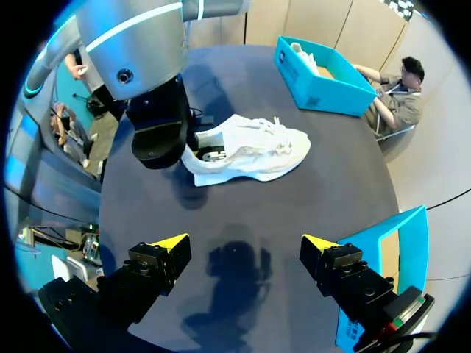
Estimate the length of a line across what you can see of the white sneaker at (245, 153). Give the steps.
Physical size ≈ 12.3 cm
Edge pixels: (243, 117), (247, 177)
Size in pixels = sqrt((247 - 243)^2 + (177 - 117)^2) = 60 px
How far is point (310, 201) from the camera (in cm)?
34.5
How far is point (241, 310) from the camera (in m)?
0.252
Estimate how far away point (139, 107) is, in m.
0.130
